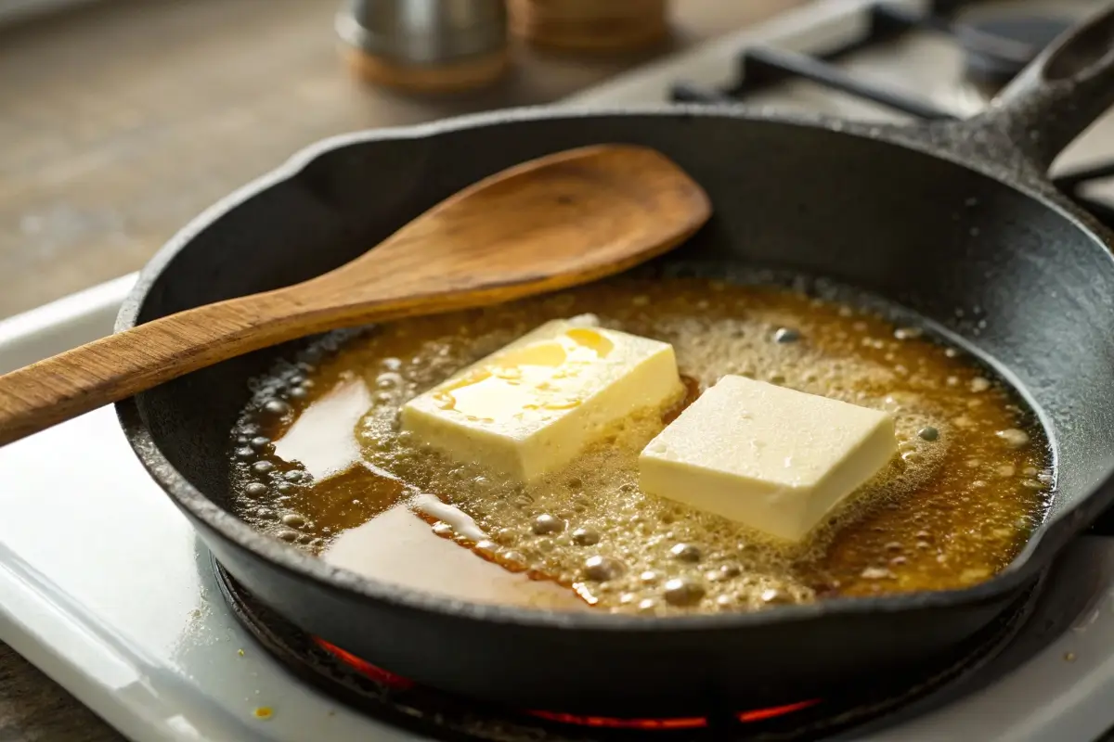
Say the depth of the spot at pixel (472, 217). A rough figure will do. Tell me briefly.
Around 527 millimetres.
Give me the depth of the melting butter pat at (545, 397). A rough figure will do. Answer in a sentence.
The camera is 470 millimetres from the melting butter pat at (545, 397).
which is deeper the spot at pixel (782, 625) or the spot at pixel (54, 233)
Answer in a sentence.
That would be the spot at pixel (54, 233).
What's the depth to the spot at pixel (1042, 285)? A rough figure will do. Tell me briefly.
507 millimetres from the camera.
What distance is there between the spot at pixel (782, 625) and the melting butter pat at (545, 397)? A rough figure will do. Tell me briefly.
Best guess: 128 millimetres.
